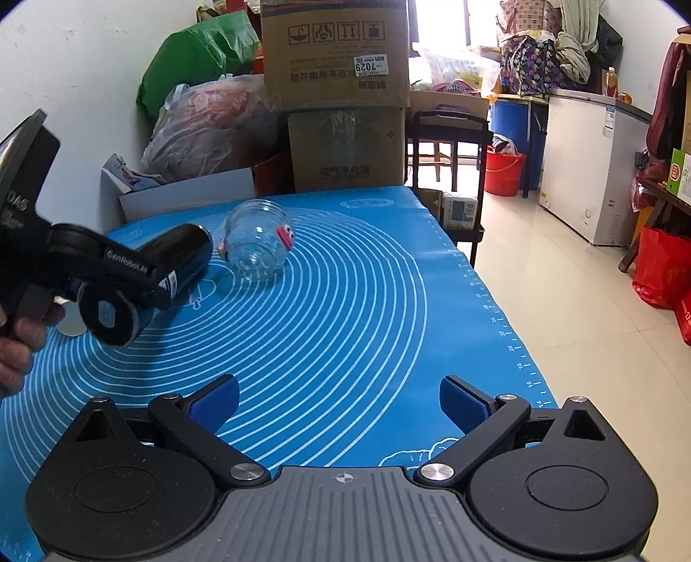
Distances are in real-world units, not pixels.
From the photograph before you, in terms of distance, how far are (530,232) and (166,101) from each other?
5.708ft

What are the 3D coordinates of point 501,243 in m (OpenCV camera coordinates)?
(0.767, -0.296, 1.438)

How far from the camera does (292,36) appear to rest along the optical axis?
413 mm

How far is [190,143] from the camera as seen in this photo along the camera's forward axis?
1.942 ft

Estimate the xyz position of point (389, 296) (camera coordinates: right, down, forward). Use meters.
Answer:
(0.042, -0.006, 0.307)

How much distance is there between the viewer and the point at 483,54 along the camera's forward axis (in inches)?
70.70

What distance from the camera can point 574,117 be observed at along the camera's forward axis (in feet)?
4.184

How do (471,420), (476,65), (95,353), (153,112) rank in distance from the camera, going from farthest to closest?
(153,112)
(476,65)
(95,353)
(471,420)

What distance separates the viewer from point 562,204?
1.584 m

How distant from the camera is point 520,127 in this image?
5.891 ft

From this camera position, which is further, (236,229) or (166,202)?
(166,202)

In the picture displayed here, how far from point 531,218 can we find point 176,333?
198.7 cm

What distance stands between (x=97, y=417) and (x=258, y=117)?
73.0 cm

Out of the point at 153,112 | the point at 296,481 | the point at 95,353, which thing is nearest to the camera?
the point at 296,481

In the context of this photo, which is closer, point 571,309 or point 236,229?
point 236,229

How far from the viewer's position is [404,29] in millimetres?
398

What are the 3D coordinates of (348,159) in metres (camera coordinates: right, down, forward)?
(0.006, -0.300, 0.629)

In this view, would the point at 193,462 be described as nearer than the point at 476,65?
Yes

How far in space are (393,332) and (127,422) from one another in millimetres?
218

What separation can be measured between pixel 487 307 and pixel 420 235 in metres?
0.165

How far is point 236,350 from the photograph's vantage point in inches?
10.22

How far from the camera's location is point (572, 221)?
4.932ft

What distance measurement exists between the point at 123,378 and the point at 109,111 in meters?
0.729
